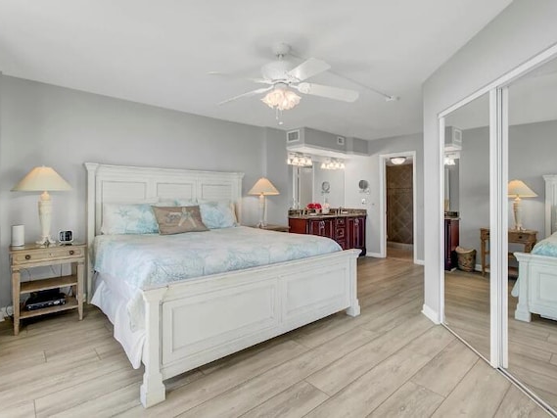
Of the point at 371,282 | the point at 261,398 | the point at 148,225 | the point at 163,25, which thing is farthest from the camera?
the point at 371,282

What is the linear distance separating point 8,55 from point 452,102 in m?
4.01

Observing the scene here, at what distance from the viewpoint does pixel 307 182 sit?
264 inches

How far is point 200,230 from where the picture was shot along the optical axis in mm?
3768

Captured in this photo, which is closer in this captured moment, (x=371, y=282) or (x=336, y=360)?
(x=336, y=360)

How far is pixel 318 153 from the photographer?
20.2ft

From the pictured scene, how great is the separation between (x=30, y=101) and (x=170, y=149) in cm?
157

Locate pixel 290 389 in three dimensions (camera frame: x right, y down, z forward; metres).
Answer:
(0.08, 1.17, 2.03)

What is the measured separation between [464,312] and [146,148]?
13.5 ft

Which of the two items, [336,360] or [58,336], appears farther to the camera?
[58,336]

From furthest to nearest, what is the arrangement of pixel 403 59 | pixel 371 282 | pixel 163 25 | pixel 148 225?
pixel 371 282
pixel 148 225
pixel 403 59
pixel 163 25

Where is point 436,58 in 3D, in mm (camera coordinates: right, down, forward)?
(1441, -1377, 2814)

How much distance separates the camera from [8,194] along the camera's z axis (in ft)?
10.9

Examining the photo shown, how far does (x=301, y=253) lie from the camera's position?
286cm

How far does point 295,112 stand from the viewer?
4.58 m

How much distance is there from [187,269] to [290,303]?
100 centimetres

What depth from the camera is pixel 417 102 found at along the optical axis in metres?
4.06

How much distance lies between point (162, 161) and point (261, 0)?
285cm

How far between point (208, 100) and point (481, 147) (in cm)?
310

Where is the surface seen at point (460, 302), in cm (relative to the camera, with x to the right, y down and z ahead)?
(162, 83, 273)

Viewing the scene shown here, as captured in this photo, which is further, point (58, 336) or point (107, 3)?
point (58, 336)

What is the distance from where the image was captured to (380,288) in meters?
4.29

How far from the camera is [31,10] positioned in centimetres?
218
